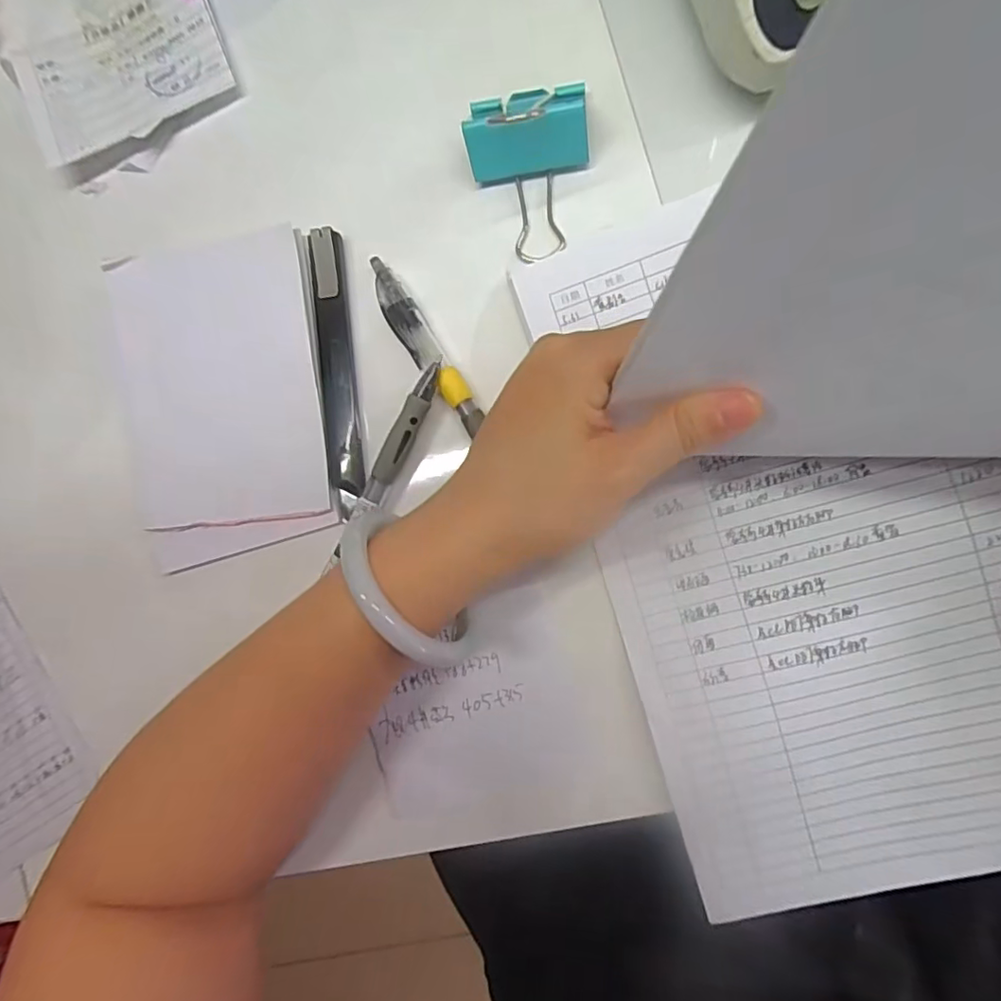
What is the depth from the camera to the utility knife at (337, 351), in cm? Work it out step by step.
Opposite edges: (323, 228), (350, 507)
True size across the view ≈ 12.9 cm
Apparent size = √((350 − 323)² + (507 − 228)²) = 280 px
Focal length ≈ 580 px
Distance = focal length × true size / apparent size = 580 × 12.9 / 280 = 26.7 cm
